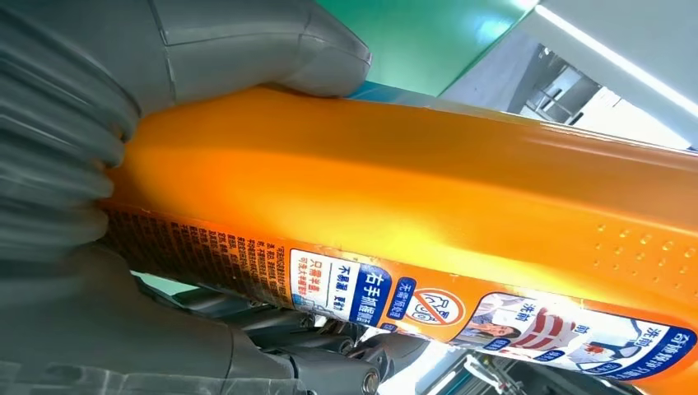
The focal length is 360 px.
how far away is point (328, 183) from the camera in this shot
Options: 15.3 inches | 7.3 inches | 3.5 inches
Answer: 3.5 inches
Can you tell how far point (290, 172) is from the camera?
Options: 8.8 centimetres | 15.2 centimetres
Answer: 8.8 centimetres
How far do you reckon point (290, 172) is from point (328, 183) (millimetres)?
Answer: 10 millimetres.
